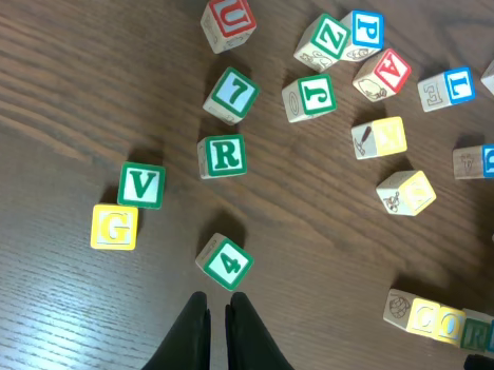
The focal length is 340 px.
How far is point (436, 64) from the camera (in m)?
0.339
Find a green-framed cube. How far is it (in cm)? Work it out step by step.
Location: (144, 177)
Edge pixels: (120, 183), (163, 188)
Span in the image = sqrt((163 - 120)**2 + (188 - 183)**2) = 43 px
Physical span ~ 3.0 cm
Distance from the camera = focal length * physical span / span in the image = 340 * 3.0 / 43 = 23.7 cm
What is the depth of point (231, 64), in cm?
28.9
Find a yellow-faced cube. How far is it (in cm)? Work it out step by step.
Location: (115, 217)
Edge pixels: (92, 226), (136, 228)
Span in the image = sqrt((136 - 92)**2 + (228 - 226)**2) = 44 px
Physical span ~ 3.0 cm
Distance from the camera = focal length * physical span / span in the image = 340 * 3.0 / 44 = 23.2 cm
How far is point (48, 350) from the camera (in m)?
0.255
